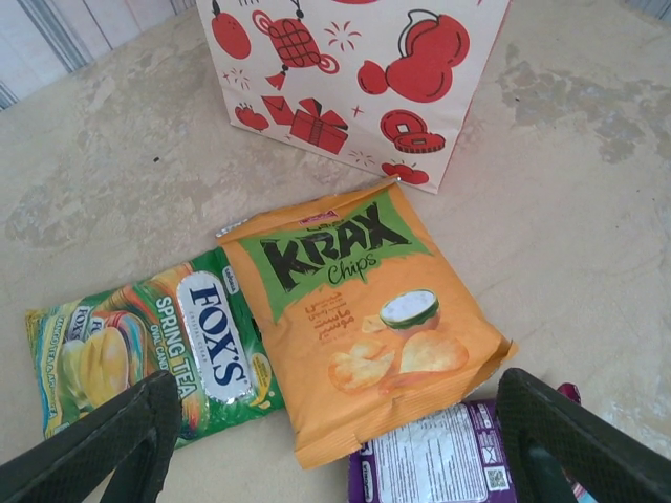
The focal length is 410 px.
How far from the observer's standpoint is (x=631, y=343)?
299mm

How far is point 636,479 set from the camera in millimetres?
53

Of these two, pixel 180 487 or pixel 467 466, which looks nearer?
pixel 467 466

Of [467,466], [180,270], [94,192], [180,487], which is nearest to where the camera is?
[467,466]

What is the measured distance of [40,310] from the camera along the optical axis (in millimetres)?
297

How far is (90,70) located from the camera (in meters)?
0.440

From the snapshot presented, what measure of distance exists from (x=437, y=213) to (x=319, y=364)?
17.2 cm

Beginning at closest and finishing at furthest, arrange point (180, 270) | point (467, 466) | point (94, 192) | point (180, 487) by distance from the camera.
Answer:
point (467, 466)
point (180, 487)
point (180, 270)
point (94, 192)

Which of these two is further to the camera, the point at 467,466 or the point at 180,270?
the point at 180,270

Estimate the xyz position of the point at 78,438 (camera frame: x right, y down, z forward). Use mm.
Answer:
(-40, 30, 63)

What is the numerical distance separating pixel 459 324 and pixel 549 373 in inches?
3.30

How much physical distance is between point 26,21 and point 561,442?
0.521m

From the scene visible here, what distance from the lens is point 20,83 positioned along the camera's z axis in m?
0.414

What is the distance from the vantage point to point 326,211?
324 mm

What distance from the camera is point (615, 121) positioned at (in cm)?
39.2

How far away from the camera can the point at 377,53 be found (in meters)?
0.253

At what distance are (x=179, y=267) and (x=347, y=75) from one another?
0.611ft

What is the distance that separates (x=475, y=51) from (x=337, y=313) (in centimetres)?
17.9

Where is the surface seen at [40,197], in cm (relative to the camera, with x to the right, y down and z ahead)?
(-26.4, -4.7, 36.7)

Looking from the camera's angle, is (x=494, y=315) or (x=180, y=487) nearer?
(x=180, y=487)

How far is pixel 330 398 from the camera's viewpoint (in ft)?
0.802

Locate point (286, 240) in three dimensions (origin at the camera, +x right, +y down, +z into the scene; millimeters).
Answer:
(-34, -6, 312)

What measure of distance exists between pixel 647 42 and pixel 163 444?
0.581m
